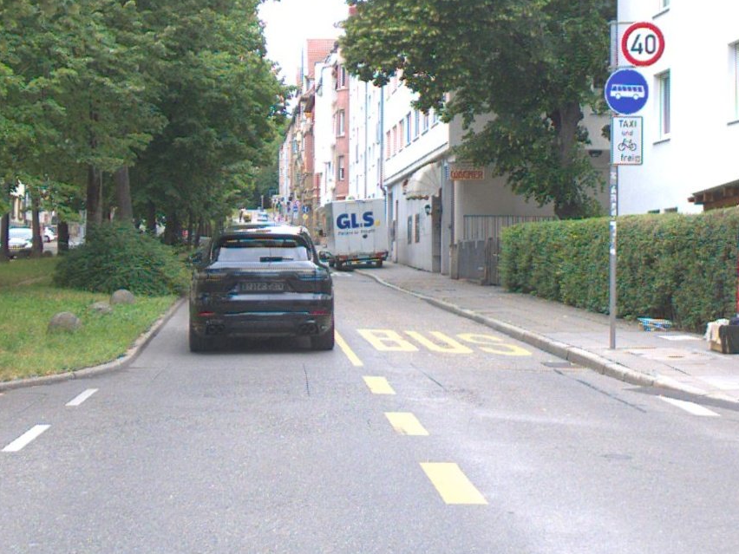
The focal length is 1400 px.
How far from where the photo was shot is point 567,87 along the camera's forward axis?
129ft

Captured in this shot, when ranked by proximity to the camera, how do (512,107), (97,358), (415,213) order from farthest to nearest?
(415,213), (512,107), (97,358)

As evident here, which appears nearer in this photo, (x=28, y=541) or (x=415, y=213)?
(x=28, y=541)

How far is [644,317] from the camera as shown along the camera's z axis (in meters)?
25.0

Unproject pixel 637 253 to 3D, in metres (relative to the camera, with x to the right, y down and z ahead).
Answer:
(4.60, -0.39, 24.23)

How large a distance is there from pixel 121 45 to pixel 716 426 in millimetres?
17980

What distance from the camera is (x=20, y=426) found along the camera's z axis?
37.4 feet

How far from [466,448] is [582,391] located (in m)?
5.16

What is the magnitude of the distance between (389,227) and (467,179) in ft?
37.8

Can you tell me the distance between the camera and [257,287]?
17.9 meters

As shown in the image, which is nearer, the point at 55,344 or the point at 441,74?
the point at 55,344

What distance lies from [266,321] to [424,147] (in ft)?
120

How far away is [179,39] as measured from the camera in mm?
30169

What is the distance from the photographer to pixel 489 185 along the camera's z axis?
49211 millimetres

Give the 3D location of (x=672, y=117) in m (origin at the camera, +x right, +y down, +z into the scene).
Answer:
(7.01, -3.52, 32.52)

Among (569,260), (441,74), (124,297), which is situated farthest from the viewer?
(441,74)

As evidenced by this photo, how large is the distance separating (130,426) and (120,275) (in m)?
18.7

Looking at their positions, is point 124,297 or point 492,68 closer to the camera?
point 124,297

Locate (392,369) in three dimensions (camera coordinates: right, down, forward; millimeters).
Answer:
(273, 1052, 16720)

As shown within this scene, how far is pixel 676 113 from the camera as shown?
32.3 metres

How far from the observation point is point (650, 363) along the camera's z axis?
17.1 metres

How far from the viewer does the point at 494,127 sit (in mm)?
40201

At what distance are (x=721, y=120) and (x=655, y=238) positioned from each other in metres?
7.18
